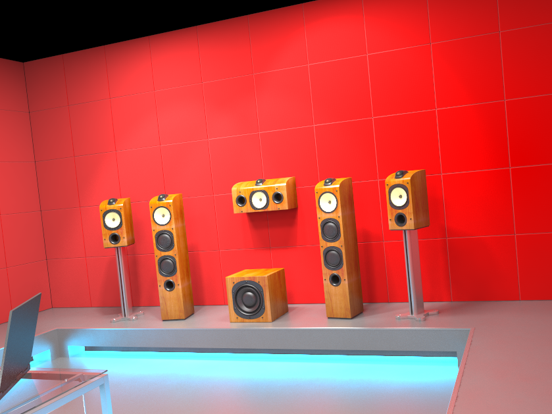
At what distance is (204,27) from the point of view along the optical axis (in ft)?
16.9

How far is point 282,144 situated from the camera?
4959 millimetres

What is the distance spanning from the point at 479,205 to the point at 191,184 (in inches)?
98.8

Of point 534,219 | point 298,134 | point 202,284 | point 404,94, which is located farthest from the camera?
point 202,284

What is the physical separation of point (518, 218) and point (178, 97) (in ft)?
10.1

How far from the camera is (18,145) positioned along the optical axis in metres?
5.83

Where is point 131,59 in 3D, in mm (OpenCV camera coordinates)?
(-1340, -1366, 5481)

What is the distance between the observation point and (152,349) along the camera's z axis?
4.91 metres

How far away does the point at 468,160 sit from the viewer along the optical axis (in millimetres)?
4381

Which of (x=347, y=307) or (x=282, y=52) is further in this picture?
(x=282, y=52)

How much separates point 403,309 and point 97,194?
315cm

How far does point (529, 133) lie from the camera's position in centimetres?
420

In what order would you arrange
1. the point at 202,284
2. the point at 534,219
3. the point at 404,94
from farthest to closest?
the point at 202,284 > the point at 404,94 > the point at 534,219

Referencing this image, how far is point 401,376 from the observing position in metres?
3.67

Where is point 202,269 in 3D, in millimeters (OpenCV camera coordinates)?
(-665, 571, 5351)

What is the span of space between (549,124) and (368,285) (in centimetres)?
184

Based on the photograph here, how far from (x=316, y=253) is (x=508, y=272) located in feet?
5.00

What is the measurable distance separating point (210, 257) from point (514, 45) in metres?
3.05

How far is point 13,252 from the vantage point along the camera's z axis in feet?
18.6

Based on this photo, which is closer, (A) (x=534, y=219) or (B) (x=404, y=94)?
(A) (x=534, y=219)

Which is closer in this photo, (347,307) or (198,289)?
(347,307)

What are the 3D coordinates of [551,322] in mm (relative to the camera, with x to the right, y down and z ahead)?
(1760, 735, 3653)

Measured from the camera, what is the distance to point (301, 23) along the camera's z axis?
4.82 metres
